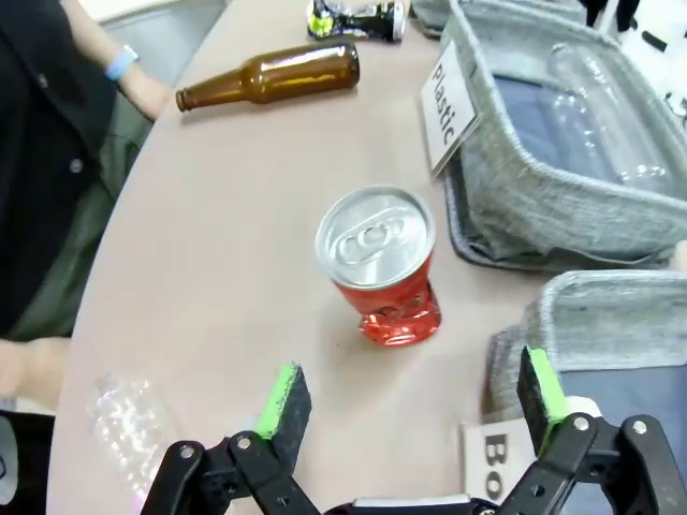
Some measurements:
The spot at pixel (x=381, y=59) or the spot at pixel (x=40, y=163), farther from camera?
spot at pixel (x=381, y=59)
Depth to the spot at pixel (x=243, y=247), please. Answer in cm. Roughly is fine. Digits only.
30
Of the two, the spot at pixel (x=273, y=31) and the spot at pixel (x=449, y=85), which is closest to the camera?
spot at pixel (x=449, y=85)
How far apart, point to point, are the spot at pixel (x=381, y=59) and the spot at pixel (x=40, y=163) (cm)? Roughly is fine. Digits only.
40
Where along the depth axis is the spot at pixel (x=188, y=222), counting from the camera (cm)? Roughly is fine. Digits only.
32
